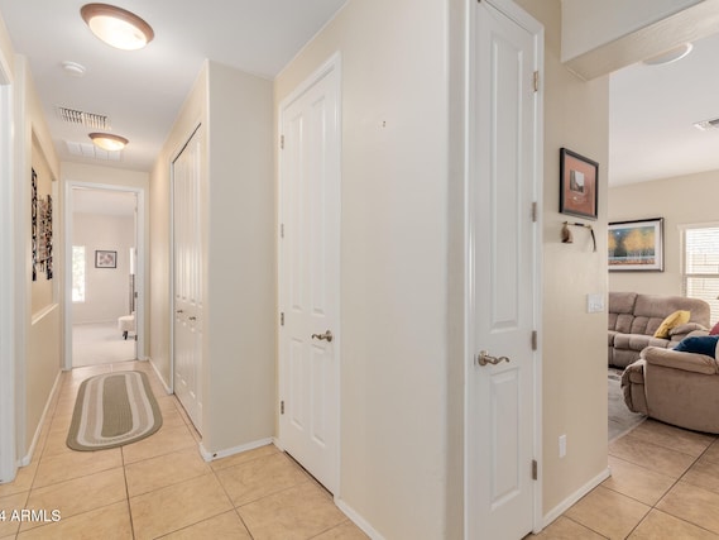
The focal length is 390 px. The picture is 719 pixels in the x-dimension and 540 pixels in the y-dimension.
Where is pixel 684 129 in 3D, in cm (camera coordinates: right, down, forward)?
(330, -142, 378)

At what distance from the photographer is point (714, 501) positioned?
210 cm

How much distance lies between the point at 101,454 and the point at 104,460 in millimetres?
123

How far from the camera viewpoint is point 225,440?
8.85ft

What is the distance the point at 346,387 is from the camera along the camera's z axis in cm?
204

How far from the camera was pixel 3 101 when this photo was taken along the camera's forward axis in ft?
7.92

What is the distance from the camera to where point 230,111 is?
275cm

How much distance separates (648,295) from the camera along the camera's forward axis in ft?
18.1

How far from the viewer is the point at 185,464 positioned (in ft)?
8.55

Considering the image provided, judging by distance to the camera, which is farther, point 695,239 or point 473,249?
point 695,239

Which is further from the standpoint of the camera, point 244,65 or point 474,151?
point 244,65

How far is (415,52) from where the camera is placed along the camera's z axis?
1.60 metres

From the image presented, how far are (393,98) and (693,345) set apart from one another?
3.30m

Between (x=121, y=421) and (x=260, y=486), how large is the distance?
1.78 metres

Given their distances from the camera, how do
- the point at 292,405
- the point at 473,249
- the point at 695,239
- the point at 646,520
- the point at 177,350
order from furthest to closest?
the point at 695,239 > the point at 177,350 > the point at 292,405 > the point at 646,520 > the point at 473,249

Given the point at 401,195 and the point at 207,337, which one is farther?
the point at 207,337

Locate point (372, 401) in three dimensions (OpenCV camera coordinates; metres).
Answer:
(0.06, 0.63, 1.85)

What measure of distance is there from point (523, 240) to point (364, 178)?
0.83 meters

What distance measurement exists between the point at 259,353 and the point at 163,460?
92 centimetres

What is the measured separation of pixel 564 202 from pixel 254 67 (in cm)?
225

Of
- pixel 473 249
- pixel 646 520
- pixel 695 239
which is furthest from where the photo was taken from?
pixel 695 239

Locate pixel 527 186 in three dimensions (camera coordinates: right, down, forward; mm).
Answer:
(812, -402, 1827)

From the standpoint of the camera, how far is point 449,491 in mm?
1463
